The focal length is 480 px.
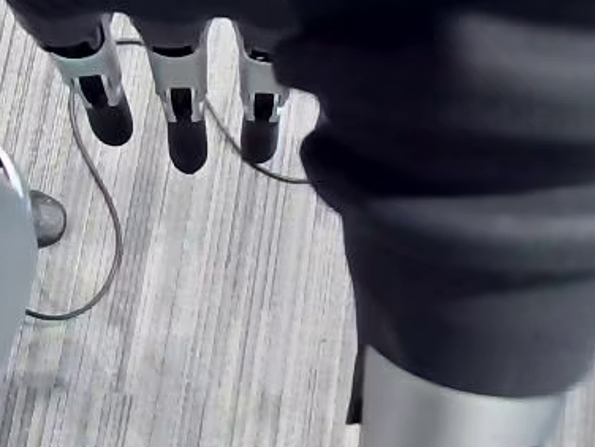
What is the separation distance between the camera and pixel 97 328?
1.857 feet

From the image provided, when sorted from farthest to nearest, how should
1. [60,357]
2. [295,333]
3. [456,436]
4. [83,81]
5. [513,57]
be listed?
[295,333], [60,357], [83,81], [456,436], [513,57]

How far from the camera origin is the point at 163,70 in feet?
0.406

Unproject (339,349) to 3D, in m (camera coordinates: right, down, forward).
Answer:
(0.057, 0.182, 0.705)

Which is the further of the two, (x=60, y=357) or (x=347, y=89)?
(x=60, y=357)

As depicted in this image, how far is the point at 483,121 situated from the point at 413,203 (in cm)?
1.2

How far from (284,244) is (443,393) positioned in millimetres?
611

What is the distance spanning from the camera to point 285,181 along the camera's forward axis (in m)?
0.675

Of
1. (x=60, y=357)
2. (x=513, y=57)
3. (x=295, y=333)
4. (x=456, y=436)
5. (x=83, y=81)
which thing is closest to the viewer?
(x=513, y=57)

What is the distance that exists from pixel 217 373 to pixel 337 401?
18.7 cm

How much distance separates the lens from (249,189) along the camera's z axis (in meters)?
0.653

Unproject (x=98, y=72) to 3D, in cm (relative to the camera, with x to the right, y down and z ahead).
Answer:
(-5.0, -3.8, 11.6)

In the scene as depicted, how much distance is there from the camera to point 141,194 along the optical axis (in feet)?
1.942

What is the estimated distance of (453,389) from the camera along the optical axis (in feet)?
0.206

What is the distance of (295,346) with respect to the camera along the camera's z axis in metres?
0.676

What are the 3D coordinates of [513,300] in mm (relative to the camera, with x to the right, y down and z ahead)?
(24, 9, 59)

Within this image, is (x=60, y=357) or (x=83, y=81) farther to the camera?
(x=60, y=357)

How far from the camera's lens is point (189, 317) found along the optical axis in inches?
24.21

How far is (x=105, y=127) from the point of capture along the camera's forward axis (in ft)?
0.551

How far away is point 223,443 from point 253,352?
0.399 feet

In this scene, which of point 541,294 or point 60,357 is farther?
point 60,357

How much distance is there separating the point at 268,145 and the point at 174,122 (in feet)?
0.110

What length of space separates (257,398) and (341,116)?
0.648 meters
